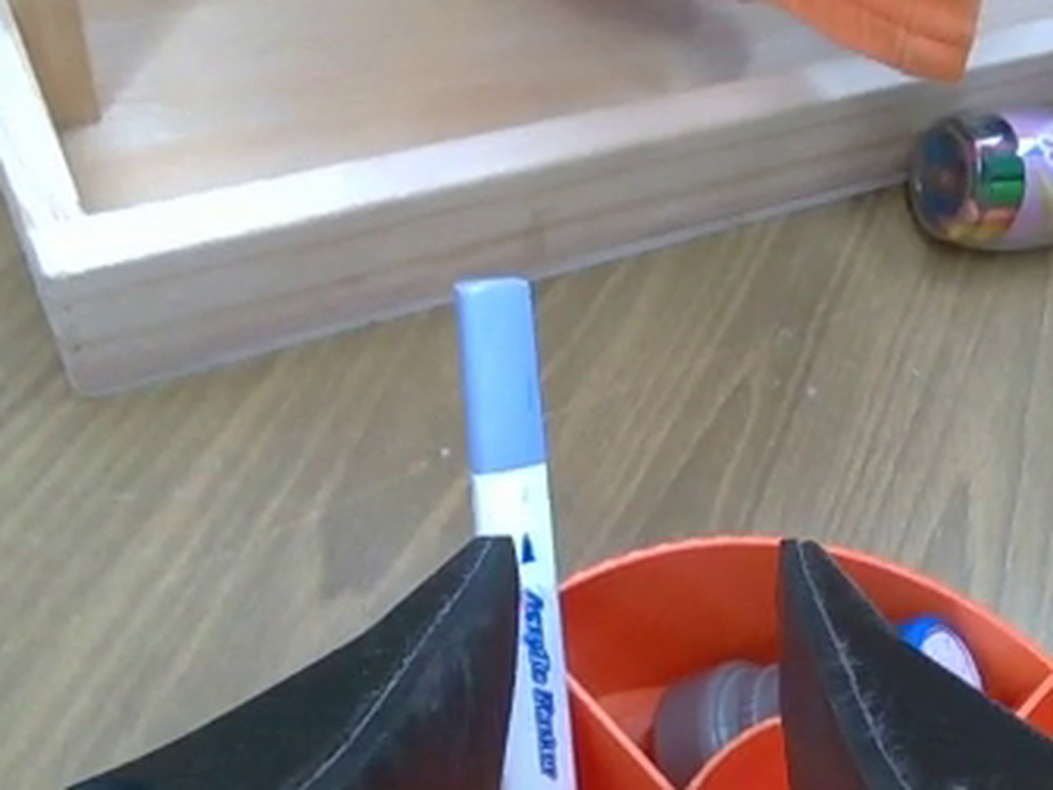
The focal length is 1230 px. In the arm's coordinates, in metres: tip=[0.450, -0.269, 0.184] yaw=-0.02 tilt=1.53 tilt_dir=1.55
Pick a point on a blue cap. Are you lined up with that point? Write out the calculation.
Blue cap: pixel (492, 307)
Going straight down, the gripper lands at: (575, 774)
Offset right in the picture ≈ -0.023 m
Offset up in the picture ≈ 0.058 m
Picture right, in the arm's axes = (cos(yaw), sin(yaw)) = (cos(-0.02), sin(-0.02)) = (1.000, -0.020)
Picture up, in the arm's axes = (-sin(yaw), cos(yaw)) = (0.020, 1.000)
Move = offset right × picture right + offset up × picture up = -0.023 × (1.000, -0.020) + 0.058 × (0.020, 1.000) = (-0.022, 0.058) m
Target = tip + move = (0.450, -0.269) + (-0.022, 0.058) = (0.428, -0.211) m
Length of the move = √((-0.022)² + 0.058²) = 0.062 m
Lined up (within 0.02 m)? 0.062 ≥ 0.02, so no
